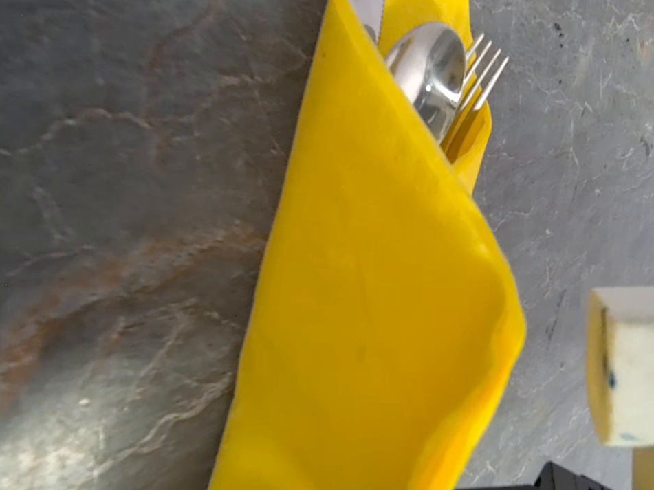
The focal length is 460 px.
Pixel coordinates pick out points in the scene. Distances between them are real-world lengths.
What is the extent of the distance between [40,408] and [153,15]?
8.0cm

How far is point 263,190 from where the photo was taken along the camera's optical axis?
12.8 centimetres

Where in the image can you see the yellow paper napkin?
(368, 346)

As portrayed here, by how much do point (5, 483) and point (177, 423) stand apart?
3.4cm

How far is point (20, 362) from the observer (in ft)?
0.34

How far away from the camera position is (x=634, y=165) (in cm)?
28.1

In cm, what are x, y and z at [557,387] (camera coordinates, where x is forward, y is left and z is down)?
(27.5, -15.1, 8.7)

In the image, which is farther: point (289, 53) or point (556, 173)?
point (556, 173)

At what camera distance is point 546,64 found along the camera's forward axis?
0.20 m

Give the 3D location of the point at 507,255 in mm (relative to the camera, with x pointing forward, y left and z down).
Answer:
(206, -85, 4)

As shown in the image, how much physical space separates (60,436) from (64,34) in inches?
3.03

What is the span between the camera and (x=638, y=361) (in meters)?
0.09

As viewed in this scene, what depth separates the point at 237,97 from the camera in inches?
4.74

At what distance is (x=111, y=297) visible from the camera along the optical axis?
0.11 m

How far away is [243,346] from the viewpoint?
13.2 centimetres

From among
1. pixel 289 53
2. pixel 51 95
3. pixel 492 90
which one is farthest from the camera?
pixel 492 90

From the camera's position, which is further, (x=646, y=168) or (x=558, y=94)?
(x=646, y=168)
